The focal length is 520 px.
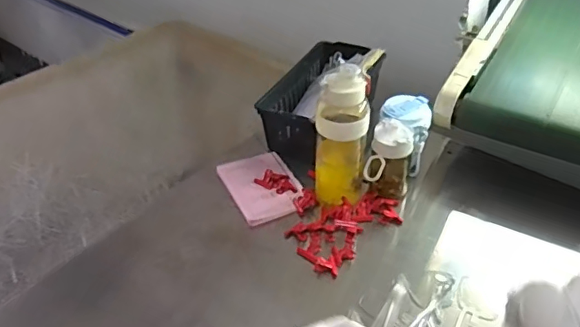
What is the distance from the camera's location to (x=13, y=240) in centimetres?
137.2

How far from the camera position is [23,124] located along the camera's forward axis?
159.3 cm

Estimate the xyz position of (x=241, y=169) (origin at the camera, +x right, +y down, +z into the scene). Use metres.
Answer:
(-0.093, 0.012, 1.003)

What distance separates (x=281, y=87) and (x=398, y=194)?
341mm

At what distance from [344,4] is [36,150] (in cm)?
107.0

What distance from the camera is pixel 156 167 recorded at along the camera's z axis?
1.919m

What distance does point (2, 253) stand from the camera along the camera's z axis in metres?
1.365

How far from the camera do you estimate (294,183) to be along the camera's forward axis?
98.5 cm

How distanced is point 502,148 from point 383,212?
0.257 m

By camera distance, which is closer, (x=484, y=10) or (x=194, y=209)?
(x=194, y=209)

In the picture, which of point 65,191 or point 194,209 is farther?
point 65,191

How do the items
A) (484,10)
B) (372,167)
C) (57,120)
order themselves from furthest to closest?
(57,120) → (484,10) → (372,167)

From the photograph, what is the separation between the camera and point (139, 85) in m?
1.803

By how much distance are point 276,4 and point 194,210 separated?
0.979m

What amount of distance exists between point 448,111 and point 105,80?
120.4 centimetres

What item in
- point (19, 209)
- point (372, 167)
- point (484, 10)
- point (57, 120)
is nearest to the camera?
point (372, 167)

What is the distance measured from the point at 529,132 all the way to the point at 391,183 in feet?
0.843

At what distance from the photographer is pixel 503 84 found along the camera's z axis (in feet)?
3.166

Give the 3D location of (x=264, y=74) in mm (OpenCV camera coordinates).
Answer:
(-89, -311, 1814)

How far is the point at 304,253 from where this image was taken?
2.744 ft

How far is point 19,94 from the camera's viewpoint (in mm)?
1547

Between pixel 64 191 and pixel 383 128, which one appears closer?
pixel 383 128

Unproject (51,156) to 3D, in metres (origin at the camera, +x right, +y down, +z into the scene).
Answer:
(-0.783, -0.024, 1.704)
